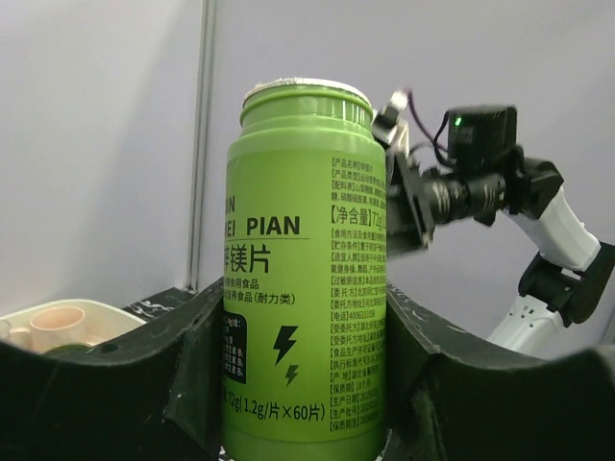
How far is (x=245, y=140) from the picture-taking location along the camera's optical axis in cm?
10.2

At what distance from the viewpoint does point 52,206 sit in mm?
723

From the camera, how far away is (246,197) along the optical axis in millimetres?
100

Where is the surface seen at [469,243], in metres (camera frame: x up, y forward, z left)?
(-0.020, 0.792, -0.340)

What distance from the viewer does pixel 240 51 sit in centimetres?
92.8

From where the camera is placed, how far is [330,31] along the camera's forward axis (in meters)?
0.824

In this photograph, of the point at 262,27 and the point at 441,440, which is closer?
the point at 441,440

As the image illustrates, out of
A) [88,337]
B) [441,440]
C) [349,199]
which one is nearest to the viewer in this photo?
[441,440]

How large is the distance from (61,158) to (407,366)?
822mm

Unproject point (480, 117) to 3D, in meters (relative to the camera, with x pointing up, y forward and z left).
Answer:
(0.115, 0.369, -0.171)

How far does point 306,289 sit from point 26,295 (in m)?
0.840

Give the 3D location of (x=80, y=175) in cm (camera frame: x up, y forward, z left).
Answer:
(12.0, 75.7, 46.6)

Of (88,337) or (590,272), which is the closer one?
(590,272)

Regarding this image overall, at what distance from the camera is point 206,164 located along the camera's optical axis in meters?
1.049

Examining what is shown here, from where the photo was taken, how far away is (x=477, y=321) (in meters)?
0.818

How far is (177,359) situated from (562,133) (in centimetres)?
81.0

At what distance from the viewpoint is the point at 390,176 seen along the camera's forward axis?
0.356m

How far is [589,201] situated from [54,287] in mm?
1066

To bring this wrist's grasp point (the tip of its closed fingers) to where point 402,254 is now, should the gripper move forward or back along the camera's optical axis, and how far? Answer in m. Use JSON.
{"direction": "forward", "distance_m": 0.204}

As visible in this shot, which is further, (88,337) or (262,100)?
(88,337)

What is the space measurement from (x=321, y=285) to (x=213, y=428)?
0.174 ft

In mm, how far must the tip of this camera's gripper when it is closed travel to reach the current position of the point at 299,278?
57

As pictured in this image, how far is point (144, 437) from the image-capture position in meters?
0.065

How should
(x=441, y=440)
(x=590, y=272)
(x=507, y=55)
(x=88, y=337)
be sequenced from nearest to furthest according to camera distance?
(x=441, y=440)
(x=590, y=272)
(x=507, y=55)
(x=88, y=337)

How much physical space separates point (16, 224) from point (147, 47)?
455 millimetres

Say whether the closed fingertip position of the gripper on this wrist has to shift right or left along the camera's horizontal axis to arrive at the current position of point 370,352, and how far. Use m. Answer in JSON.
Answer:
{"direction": "right", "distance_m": 0.018}

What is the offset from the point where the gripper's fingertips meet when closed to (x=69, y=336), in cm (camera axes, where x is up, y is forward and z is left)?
(-17.2, 54.2, 44.4)
